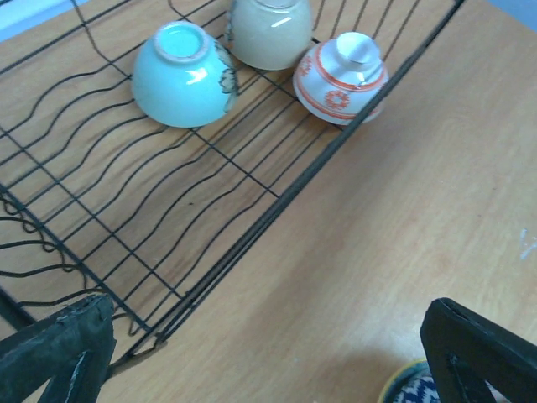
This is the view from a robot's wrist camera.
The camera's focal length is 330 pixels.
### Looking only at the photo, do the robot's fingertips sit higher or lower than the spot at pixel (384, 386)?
The robot's fingertips are higher in the photo.

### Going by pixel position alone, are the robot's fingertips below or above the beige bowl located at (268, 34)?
In the camera image, the robot's fingertips are below the beige bowl located at (268, 34).

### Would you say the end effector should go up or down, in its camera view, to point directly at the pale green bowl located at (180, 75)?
Move the hand up.

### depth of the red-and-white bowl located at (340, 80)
That's 0.348 m.

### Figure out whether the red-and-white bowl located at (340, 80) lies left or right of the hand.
Pretty sure it's right.

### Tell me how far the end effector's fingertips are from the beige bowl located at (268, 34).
That's about 0.345 m.

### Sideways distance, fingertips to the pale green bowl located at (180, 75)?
About 0.088 m to the left, I think.

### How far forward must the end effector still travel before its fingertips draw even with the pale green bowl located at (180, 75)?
Estimated 0.267 m.

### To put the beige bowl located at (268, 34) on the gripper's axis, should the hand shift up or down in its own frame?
In gripper coordinates, the vertical direction toward the beige bowl located at (268, 34) is up.

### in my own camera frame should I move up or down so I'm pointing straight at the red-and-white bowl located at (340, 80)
It has to go up to point at the red-and-white bowl located at (340, 80).

